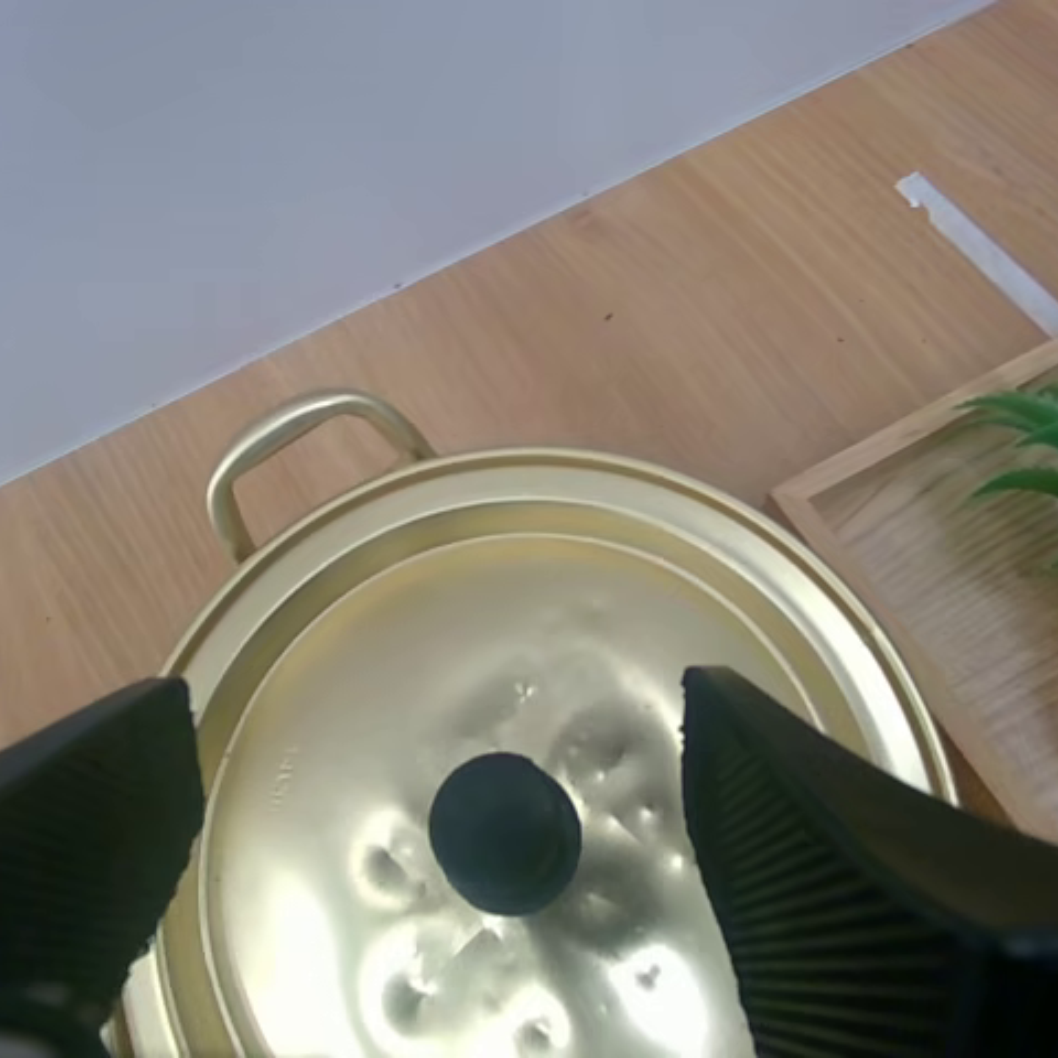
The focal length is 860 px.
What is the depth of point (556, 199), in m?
0.330
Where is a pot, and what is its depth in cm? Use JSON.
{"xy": [514, 600], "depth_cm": 19.3}
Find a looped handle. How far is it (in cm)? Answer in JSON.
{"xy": [270, 435], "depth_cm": 19.4}
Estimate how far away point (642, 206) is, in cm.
33.3
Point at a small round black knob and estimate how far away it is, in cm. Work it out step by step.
Pixel: (505, 827)
Edge pixels: (453, 885), (556, 782)
Span in the image = √((556 − 453)² + (885 − 782)²) = 146 px
Real span ≈ 2.4 cm
Depth = focal length × real span ÷ span in the image = 860 × 2.4 ÷ 146 = 14.1 cm
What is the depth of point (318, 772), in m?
0.181
